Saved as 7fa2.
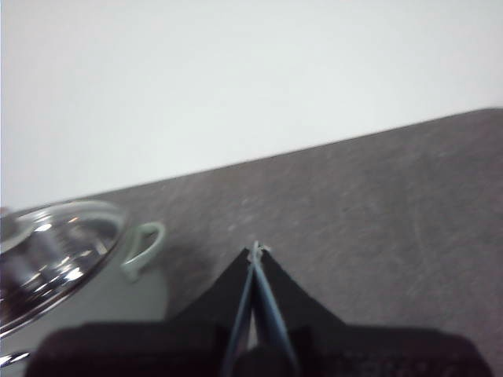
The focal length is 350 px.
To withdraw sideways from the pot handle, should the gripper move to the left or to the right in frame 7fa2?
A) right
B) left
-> A
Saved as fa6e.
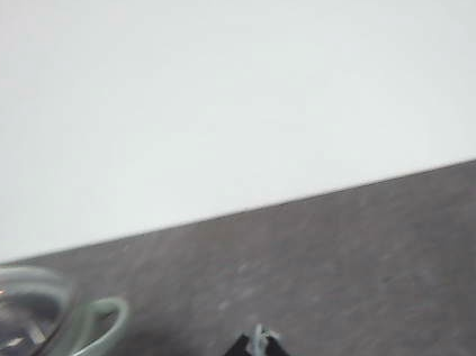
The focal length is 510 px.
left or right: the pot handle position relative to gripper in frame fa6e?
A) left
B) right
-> A
